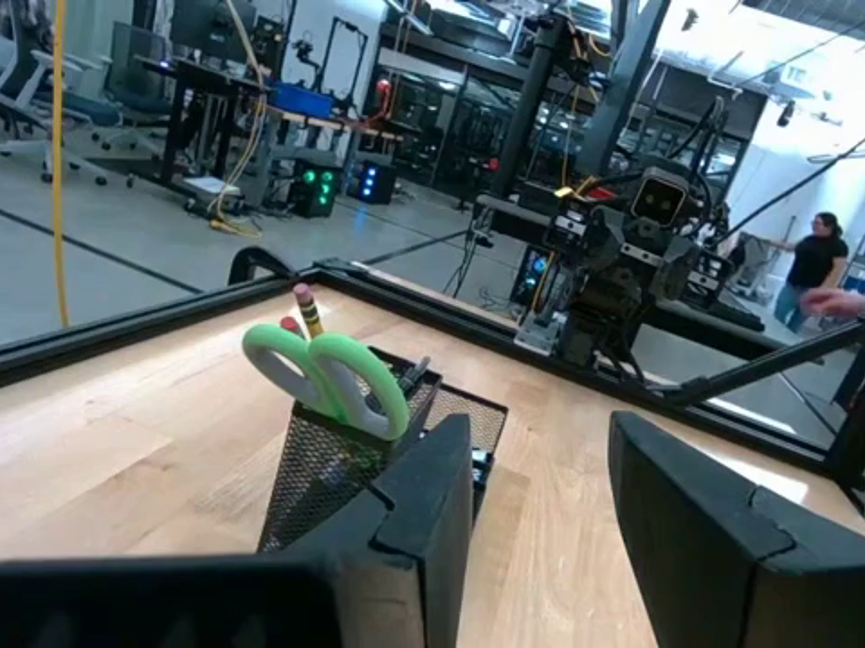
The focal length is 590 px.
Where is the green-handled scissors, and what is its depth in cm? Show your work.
Location: (332, 359)
Edges: (247, 331), (408, 412)
Size in pixels = √((408 - 247)² + (412 - 331)²) = 180 px
Physical size ≈ 7.4 cm
Depth = focal length × physical size / size in pixels = 590 × 7.4 / 180 = 24.3 cm
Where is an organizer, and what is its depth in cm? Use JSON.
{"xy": [332, 461], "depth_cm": 27.5}
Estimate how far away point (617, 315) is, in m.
0.746
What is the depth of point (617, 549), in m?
0.427
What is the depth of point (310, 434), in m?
0.268
